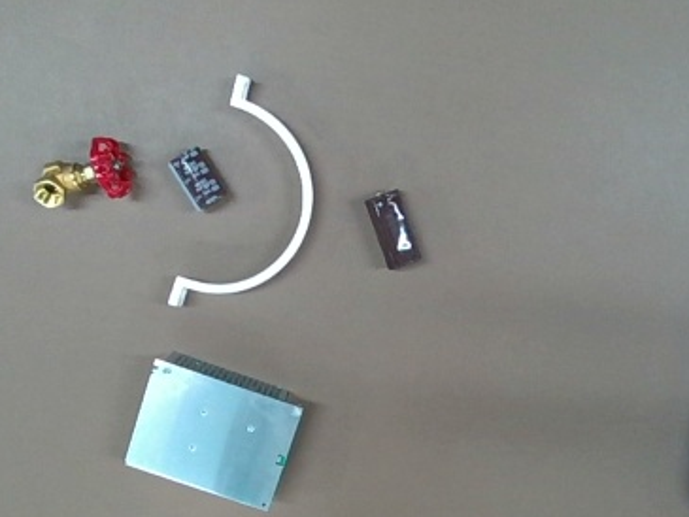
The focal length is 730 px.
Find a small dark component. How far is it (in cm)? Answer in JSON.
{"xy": [386, 210], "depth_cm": 60.1}
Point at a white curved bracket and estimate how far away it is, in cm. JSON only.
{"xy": [238, 100], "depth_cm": 58.8}
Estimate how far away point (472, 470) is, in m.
0.652
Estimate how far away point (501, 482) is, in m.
0.653
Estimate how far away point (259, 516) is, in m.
0.664
